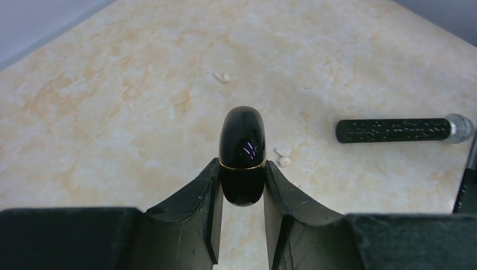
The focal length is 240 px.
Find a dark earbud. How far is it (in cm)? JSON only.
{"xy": [242, 154], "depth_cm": 11.3}
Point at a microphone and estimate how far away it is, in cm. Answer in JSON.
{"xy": [451, 129], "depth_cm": 39.7}
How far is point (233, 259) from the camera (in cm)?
31.6
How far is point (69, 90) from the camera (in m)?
0.383
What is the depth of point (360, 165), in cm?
39.5
